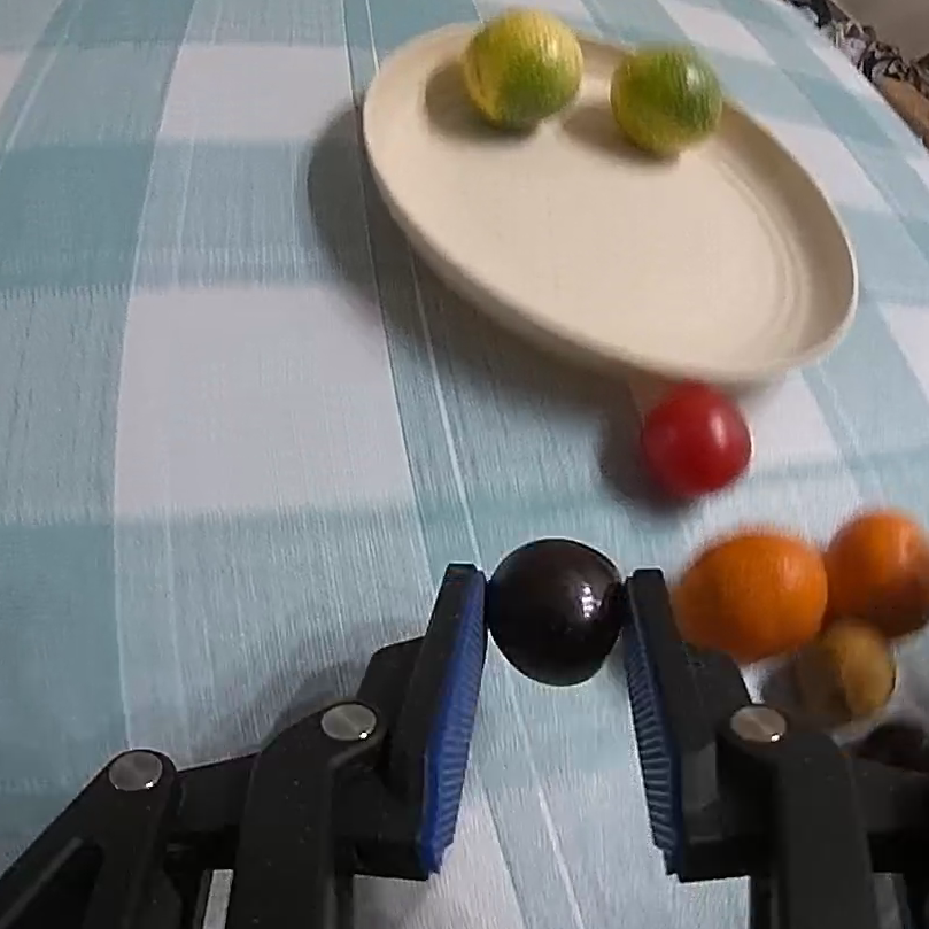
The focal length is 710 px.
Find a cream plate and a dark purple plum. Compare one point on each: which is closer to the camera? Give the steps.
Cream plate: at (632, 261), depth ≈ 28.8 cm
Dark purple plum: at (555, 625), depth ≈ 12.5 cm
Comparison: 12.5 < 28.8
Closer: dark purple plum
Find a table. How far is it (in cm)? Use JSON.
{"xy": [57, 374], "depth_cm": 17.6}
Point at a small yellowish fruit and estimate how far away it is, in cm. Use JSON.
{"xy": [843, 673], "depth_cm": 17.9}
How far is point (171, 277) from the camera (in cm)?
20.9
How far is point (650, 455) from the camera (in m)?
0.217
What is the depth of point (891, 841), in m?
0.065
